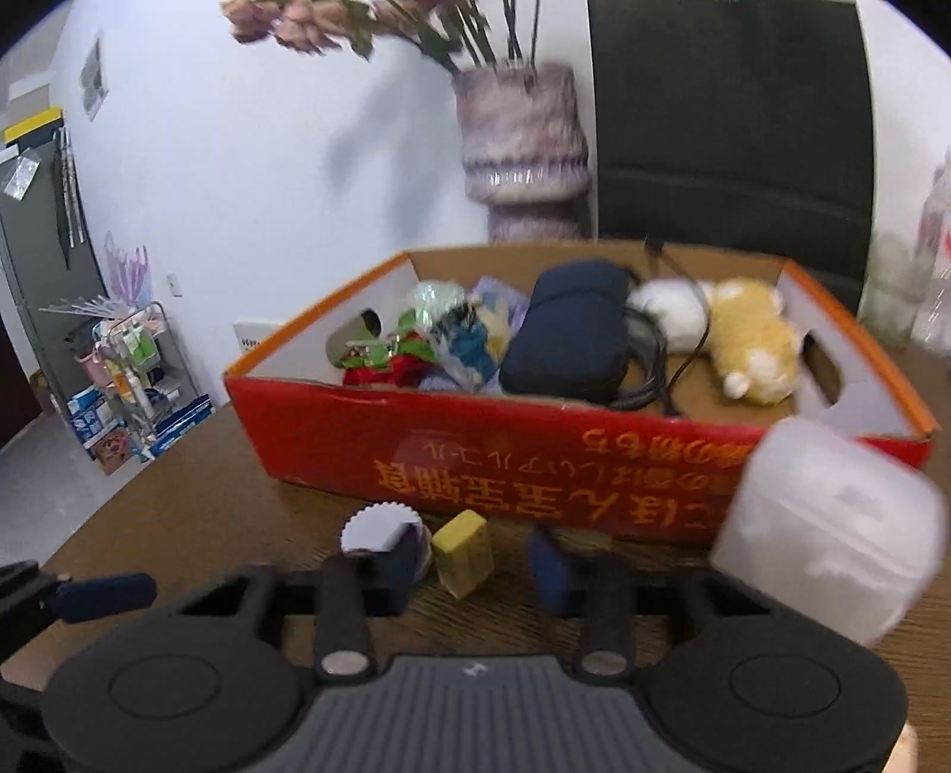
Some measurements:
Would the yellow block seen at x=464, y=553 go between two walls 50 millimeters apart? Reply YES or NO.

YES

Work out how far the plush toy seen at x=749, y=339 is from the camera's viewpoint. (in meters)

0.219

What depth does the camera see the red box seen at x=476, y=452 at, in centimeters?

16.5

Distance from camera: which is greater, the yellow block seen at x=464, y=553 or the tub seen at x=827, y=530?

yellow block

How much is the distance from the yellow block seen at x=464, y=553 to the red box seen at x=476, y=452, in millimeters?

38

